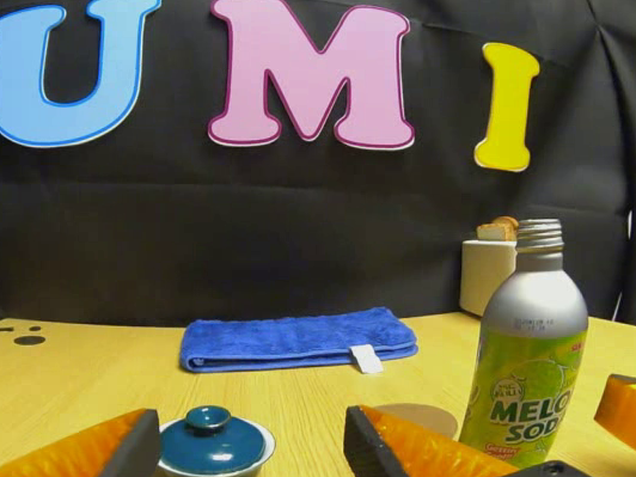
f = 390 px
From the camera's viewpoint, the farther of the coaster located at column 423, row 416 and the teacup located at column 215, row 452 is the coaster.
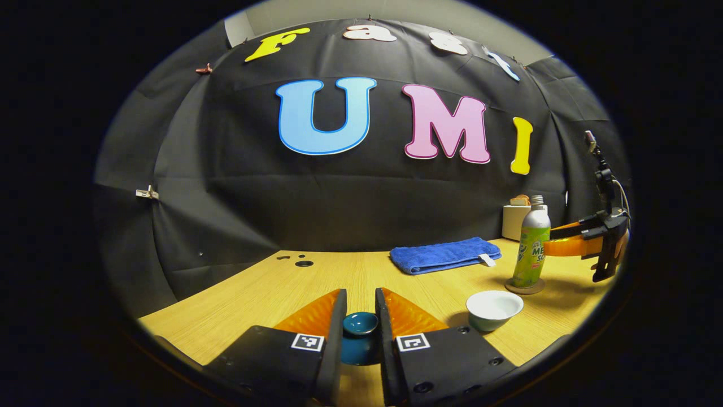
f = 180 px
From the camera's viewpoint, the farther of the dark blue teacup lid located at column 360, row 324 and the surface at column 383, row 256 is the surface at column 383, row 256.
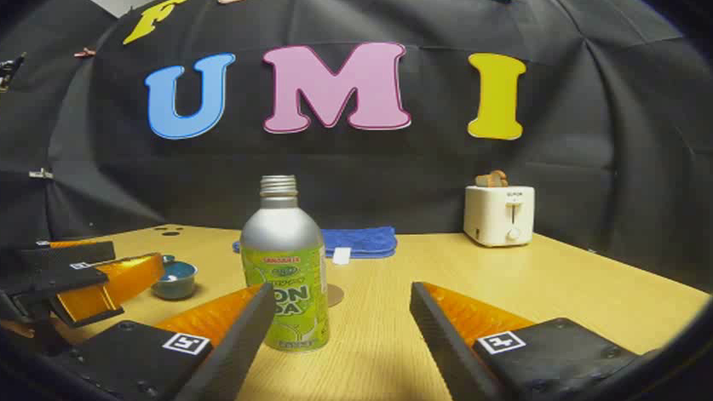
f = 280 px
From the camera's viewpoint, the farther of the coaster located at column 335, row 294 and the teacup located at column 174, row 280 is the coaster.
